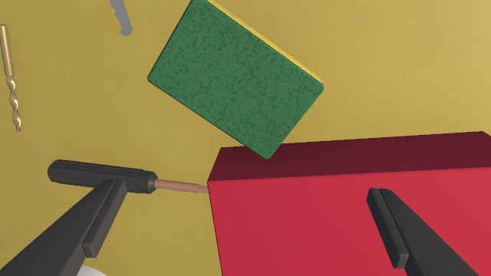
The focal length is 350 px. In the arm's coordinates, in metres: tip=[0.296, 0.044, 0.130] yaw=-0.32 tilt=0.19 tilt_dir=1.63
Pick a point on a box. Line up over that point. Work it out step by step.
Box: pixel (329, 210)
Where the gripper would land: (264, 91)
Error right in the image ≈ 0.041 m
Error up in the image ≈ -0.063 m
Image right, in the arm's axes = (cos(yaw), sin(yaw)) = (cos(-0.32), sin(-0.32)) = (0.949, -0.315)
Image up, in the arm's axes = (-sin(yaw), cos(yaw)) = (0.315, 0.949)
Move = error right × image right + error up × image up = 0.041 × (0.949, -0.315) + (-0.063) × (0.315, 0.949) = (0.019, -0.073) m
Goal = tip + move = (0.296, 0.044) + (0.019, -0.073) = (0.315, -0.029) m
Length of the move = √(0.019² + (-0.073)²) = 0.075 m
Lined up before the move (within 0.02 m)? 0.075 ≥ 0.02, so no
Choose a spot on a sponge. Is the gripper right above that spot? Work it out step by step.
Sponge: pixel (235, 77)
Where the gripper would land: (264, 91)
Error right in the image ≈ -0.017 m
Error up in the image ≈ 0.007 m
Image right, in the arm's axes = (cos(yaw), sin(yaw)) = (cos(-0.32), sin(-0.32)) = (0.949, -0.315)
Image up, in the arm's axes = (-sin(yaw), cos(yaw)) = (0.315, 0.949)
Move = error right × image right + error up × image up = -0.017 × (0.949, -0.315) + 0.007 × (0.315, 0.949) = (-0.014, 0.012) m
Goal = tip + move = (0.296, 0.044) + (-0.014, 0.012) = (0.282, 0.056) m
Length of the move = √((-0.014)² + 0.012²) = 0.018 m
Lined up (within 0.02 m)? 0.018 < 0.02, so yes
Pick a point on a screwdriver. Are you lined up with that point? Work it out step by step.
Screwdriver: pixel (107, 172)
Where the gripper would land: (264, 91)
Error right in the image ≈ -0.111 m
Error up in the image ≈ -0.069 m
Image right, in the arm's axes = (cos(yaw), sin(yaw)) = (cos(-0.32), sin(-0.32)) = (0.949, -0.315)
Image up, in the arm's axes = (-sin(yaw), cos(yaw)) = (0.315, 0.949)
Move = error right × image right + error up × image up = -0.111 × (0.949, -0.315) + (-0.069) × (0.315, 0.949) = (-0.127, -0.031) m
Goal = tip + move = (0.296, 0.044) + (-0.127, -0.031) = (0.169, 0.013) m
Length of the move = √((-0.127)² + (-0.031)²) = 0.131 m
Lined up (within 0.02 m)? 0.131 ≥ 0.02, so no
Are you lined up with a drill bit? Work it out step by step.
Drill bit: pixel (9, 73)
Where the gripper would land: (264, 91)
Error right in the image ≈ -0.176 m
Error up in the image ≈ -0.003 m
Image right, in the arm's axes = (cos(yaw), sin(yaw)) = (cos(-0.32), sin(-0.32)) = (0.949, -0.315)
Image up, in the arm's axes = (-sin(yaw), cos(yaw)) = (0.315, 0.949)
Move = error right × image right + error up × image up = -0.176 × (0.949, -0.315) + (-0.003) × (0.315, 0.949) = (-0.168, 0.053) m
Goal = tip + move = (0.296, 0.044) + (-0.168, 0.053) = (0.128, 0.097) m
Length of the move = √((-0.168)² + 0.053²) = 0.176 m
Lined up (within 0.02 m)? 0.176 ≥ 0.02, so no
